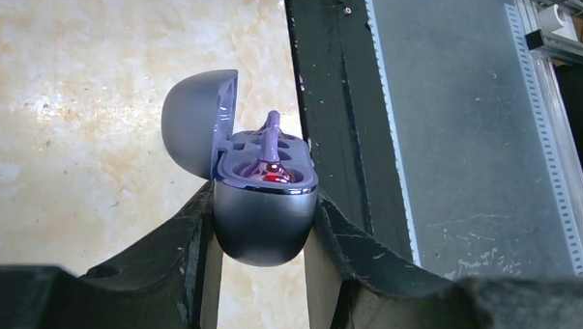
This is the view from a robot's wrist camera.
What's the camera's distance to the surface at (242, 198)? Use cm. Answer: 10.0 cm.
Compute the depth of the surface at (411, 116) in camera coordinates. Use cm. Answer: 50.6 cm.
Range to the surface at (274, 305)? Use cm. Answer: 35.1 cm.
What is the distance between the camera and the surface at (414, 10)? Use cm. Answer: 56.1 cm.
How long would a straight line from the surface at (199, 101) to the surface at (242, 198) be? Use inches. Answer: 1.0 in.
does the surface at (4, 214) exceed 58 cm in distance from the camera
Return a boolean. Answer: False
